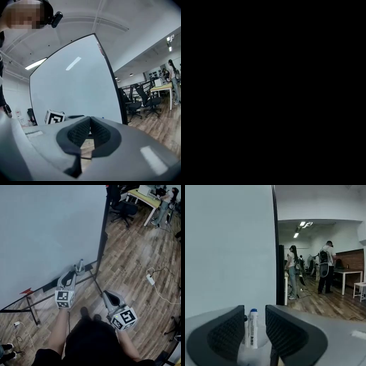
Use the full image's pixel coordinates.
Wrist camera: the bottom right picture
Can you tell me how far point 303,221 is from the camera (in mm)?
2524

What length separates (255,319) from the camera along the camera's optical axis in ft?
0.79

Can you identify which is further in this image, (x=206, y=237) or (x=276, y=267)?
(x=276, y=267)

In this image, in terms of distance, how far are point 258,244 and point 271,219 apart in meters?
0.12

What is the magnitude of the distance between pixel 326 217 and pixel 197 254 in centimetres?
298.3

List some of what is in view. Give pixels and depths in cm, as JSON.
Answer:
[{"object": "blue cap", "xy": [253, 310], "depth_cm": 24.5}]

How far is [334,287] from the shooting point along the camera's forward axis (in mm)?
3729

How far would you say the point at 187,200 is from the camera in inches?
3.30

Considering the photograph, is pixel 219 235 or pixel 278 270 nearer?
pixel 219 235

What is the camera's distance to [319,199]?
216.8 centimetres

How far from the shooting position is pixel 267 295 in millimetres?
308

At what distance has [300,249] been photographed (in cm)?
398.0

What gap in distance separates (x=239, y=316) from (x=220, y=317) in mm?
22

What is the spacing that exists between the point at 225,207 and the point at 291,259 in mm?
2715

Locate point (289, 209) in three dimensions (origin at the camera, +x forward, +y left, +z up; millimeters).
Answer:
(2266, -433, 1672)

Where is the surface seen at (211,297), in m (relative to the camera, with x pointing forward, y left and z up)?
(0.147, 0.103, -0.040)

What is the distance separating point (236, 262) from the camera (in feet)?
0.62
